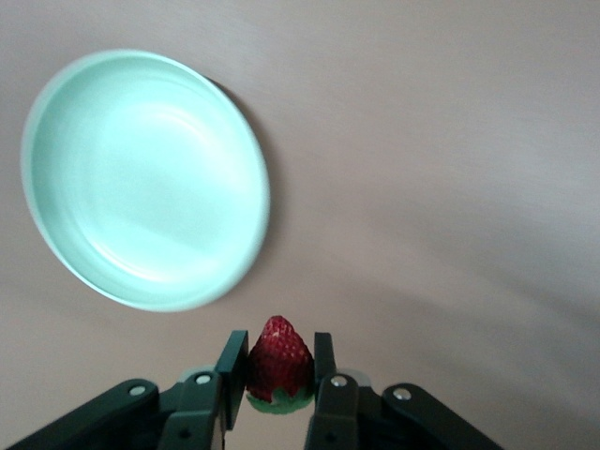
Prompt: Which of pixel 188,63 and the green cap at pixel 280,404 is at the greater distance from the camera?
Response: pixel 188,63

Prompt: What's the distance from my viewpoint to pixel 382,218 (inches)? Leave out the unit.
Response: 11.1

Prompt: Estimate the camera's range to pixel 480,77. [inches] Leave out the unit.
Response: 9.7

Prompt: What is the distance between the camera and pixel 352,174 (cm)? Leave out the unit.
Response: 27.6

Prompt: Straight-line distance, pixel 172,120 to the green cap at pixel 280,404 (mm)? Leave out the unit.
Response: 225

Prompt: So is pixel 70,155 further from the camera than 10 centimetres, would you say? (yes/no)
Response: yes

